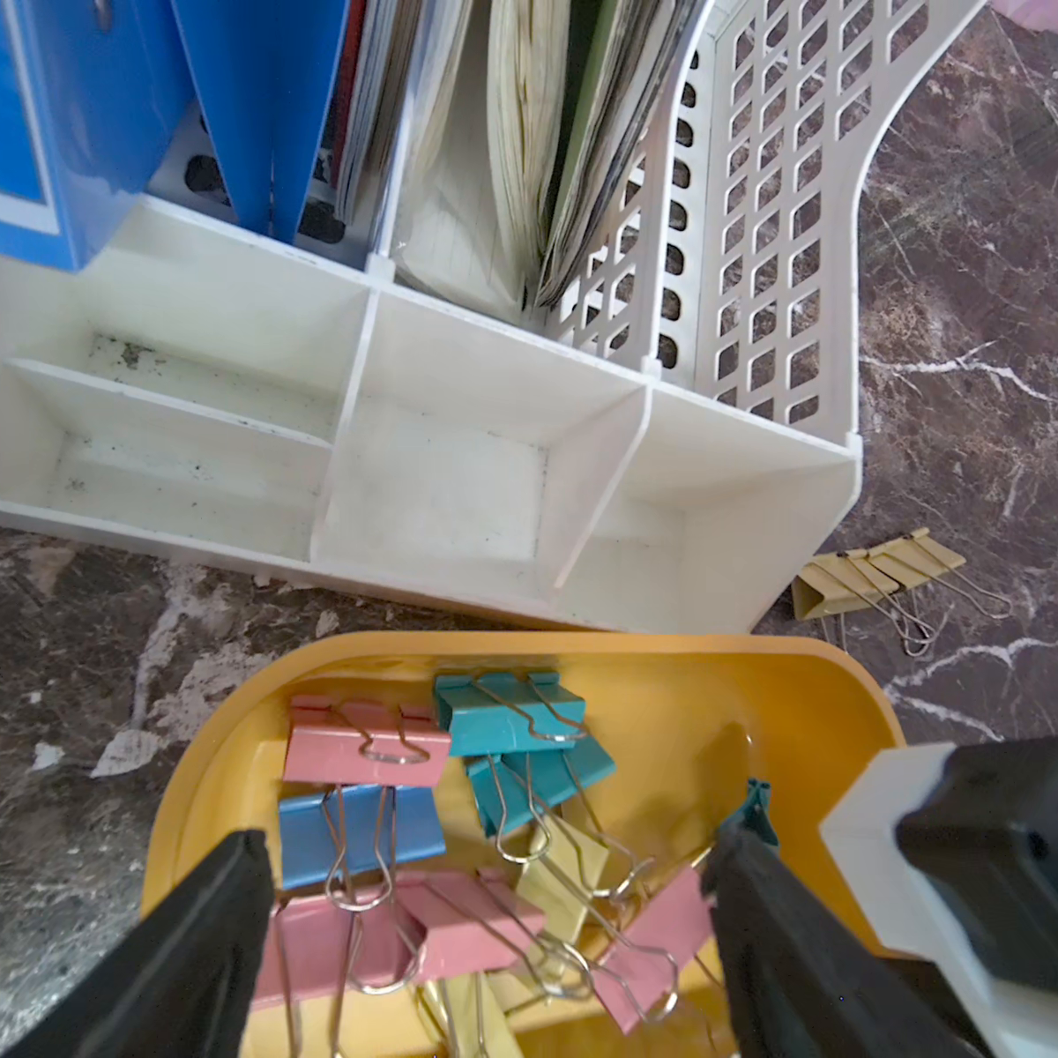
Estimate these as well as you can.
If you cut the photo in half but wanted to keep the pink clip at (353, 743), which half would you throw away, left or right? right
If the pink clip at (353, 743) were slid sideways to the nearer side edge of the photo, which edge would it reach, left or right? left
